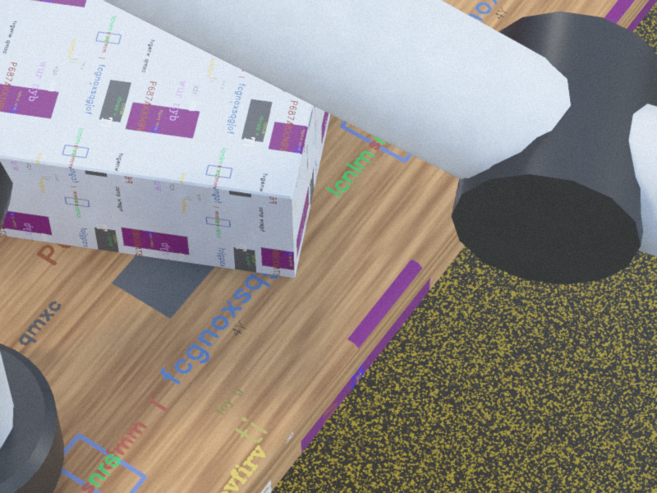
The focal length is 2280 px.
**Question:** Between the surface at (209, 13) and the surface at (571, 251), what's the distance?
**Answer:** 5.8 inches

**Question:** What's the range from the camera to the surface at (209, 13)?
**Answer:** 24.2 inches

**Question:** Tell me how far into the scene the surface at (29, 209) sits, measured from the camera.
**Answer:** 36.3 inches

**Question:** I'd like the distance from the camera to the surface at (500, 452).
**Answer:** 67.9 inches

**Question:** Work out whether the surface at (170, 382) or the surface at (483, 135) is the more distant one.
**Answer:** The surface at (170, 382)

